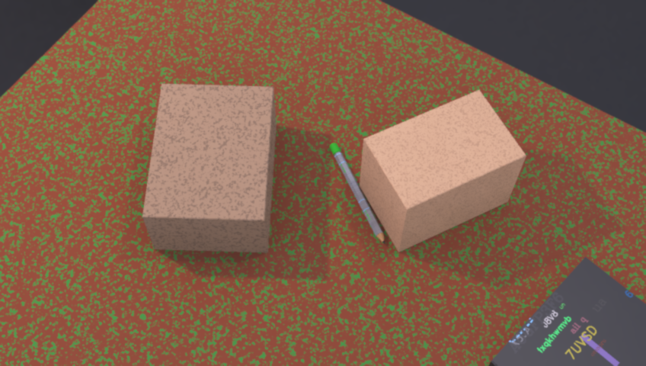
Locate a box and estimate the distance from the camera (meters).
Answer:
(212, 168), 0.870 meters

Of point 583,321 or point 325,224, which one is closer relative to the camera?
point 583,321

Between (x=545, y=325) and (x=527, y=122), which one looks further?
(x=527, y=122)

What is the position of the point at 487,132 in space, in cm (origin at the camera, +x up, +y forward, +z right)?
(5.0, 86.7, 16.1)

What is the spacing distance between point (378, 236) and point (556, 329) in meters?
0.198

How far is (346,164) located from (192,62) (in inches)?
8.90

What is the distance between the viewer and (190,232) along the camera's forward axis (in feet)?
2.861

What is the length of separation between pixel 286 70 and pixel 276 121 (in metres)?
0.076

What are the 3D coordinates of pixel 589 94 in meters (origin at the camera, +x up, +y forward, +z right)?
(0.190, 1.887, 0.569)

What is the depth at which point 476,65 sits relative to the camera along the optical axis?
102.6 cm

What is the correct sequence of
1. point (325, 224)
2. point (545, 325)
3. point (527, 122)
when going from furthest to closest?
point (527, 122) → point (325, 224) → point (545, 325)

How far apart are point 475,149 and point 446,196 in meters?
0.056

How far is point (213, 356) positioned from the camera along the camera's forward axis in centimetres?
85.4

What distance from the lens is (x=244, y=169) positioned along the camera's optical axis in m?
0.870

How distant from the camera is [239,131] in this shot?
0.892 m

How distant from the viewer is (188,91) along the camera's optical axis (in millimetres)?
915

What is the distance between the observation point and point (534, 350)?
0.839 m

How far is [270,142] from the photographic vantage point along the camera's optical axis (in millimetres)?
890
